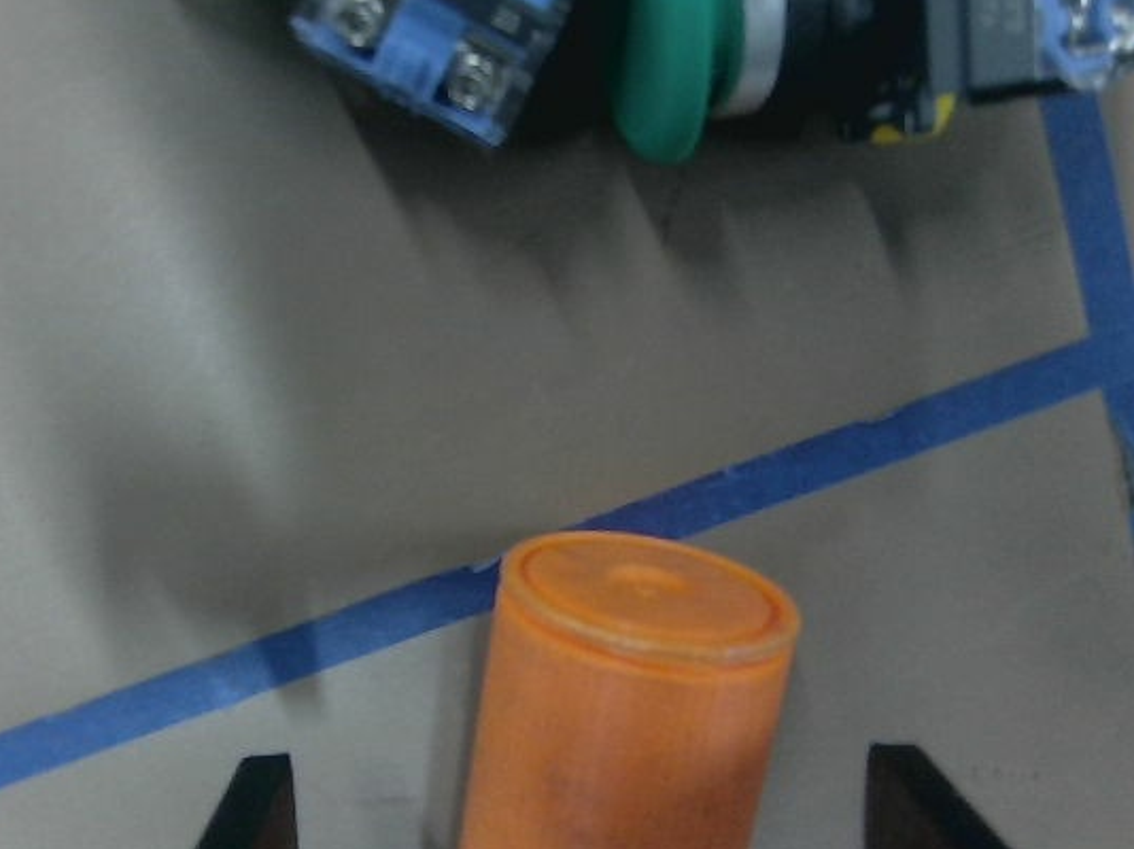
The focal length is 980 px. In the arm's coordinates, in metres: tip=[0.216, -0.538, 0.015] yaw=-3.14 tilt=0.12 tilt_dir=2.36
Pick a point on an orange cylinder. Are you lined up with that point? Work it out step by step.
Orange cylinder: at (627, 739)
Spot straight below the gripper: (572, 777)
Gap right in the picture ≈ 0.004 m
Gap up in the picture ≈ 0.017 m
Picture right, in the arm's axes = (cos(yaw), sin(yaw)) = (cos(-3.14), sin(-3.14)) = (-1.000, -0.002)
Picture up, in the arm's axes = (-sin(yaw), cos(yaw)) = (0.002, -1.000)
Move = gap right × picture right + gap up × picture up = 0.004 × (-1.000, -0.002) + 0.017 × (0.002, -1.000) = (-0.004, -0.017) m
Goal = tip + move = (0.216, -0.538) + (-0.004, -0.017) = (0.212, -0.555) m
Distance to move = √((-0.004)² + (-0.017)²) = 0.017 m
Lined up (within 0.02 m)? 0.017 < 0.02, so yes
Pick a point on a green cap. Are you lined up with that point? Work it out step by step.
Green cap: at (672, 26)
Spot straight below the gripper: (572, 777)
Gap right in the picture ≈ 0.011 m
Gap up in the picture ≈ 0.113 m
Picture right, in the arm's axes = (cos(yaw), sin(yaw)) = (cos(-3.14), sin(-3.14)) = (-1.000, -0.002)
Picture up, in the arm's axes = (-sin(yaw), cos(yaw)) = (0.002, -1.000)
Move = gap right × picture right + gap up × picture up = 0.011 × (-1.000, -0.002) + 0.113 × (0.002, -1.000) = (-0.011, -0.113) m
Goal = tip + move = (0.216, -0.538) + (-0.011, -0.113) = (0.205, -0.651) m
Distance to move = √((-0.011)² + (-0.113)²) = 0.114 m
Lined up (within 0.02 m)? 0.114 ≥ 0.02, so no
